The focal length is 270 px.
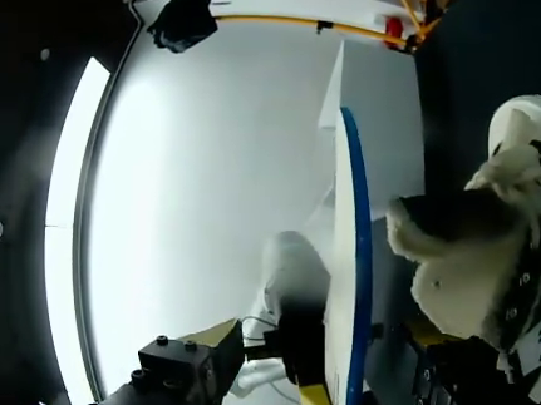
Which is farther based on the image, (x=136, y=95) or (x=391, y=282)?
(x=136, y=95)

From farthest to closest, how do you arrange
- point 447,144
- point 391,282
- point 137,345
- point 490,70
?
1. point 137,345
2. point 391,282
3. point 447,144
4. point 490,70

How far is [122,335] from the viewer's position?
5.005 feet

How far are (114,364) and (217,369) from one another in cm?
216.9

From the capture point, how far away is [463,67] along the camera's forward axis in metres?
0.244

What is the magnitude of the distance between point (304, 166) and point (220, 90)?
0.818 metres

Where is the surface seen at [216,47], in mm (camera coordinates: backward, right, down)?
(-1830, -480, -1234)

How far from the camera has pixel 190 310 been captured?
1.540 m

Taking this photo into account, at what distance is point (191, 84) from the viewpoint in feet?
5.844

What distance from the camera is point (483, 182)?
0.381ft

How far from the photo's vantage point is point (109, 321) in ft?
5.088

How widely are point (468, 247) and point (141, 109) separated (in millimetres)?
2159

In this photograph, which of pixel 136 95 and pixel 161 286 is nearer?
pixel 161 286

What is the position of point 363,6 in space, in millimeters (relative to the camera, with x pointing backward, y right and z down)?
(-1648, 648, -1642)

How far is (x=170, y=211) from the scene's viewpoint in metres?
1.646

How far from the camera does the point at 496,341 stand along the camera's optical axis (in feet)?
0.249

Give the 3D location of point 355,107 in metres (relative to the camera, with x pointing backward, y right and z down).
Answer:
(-0.372, 0.124, -0.148)

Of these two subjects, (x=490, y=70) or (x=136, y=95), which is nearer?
(x=490, y=70)

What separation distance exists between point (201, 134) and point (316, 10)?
1423 millimetres

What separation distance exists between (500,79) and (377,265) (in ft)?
1.427

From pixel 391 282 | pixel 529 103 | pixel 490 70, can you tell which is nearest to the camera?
pixel 529 103

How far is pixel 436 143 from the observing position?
1.054 feet

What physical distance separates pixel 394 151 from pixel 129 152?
6.150 ft
